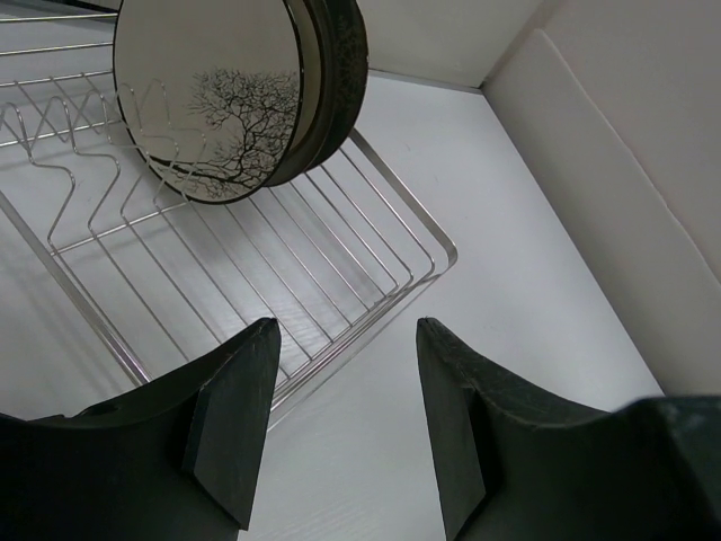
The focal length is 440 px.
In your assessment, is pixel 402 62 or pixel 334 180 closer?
pixel 334 180

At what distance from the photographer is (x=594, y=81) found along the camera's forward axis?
778 mm

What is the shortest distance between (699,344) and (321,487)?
26.22 inches

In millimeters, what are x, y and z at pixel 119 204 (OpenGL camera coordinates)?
(-226, 67, -406)

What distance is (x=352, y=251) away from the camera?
1.718 ft

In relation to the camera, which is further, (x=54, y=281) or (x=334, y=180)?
(x=334, y=180)

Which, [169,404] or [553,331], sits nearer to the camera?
[169,404]

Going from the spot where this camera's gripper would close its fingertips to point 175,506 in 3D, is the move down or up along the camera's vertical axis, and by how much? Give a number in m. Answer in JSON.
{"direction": "down", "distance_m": 0.021}

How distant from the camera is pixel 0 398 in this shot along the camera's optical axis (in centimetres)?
29.7

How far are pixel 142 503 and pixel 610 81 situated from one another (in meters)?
0.91

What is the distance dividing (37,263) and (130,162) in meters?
0.14

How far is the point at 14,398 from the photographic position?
301 millimetres

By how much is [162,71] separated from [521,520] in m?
0.44

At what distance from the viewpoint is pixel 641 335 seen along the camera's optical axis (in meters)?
0.77

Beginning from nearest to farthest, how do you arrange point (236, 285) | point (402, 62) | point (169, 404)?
point (169, 404) < point (236, 285) < point (402, 62)

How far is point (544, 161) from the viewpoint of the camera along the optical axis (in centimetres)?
87.2

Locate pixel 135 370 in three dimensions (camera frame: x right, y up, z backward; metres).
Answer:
(-0.175, -0.072, -0.336)

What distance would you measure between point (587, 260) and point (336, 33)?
671mm

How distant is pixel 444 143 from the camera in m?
0.74

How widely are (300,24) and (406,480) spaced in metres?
0.40

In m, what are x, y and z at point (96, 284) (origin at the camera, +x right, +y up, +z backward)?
(-0.222, -0.006, -0.363)

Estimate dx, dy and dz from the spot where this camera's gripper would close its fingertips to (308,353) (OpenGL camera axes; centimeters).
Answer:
(-4.8, -5.7, -27.6)

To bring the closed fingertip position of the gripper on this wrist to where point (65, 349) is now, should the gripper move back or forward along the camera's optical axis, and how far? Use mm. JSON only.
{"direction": "forward", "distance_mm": 180}

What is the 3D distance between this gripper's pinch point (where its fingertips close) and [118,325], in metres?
0.28

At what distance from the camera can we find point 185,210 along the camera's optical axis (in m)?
0.44

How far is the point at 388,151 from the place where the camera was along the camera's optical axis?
2.131 feet

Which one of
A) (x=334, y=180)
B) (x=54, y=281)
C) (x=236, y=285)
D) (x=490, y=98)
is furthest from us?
(x=490, y=98)
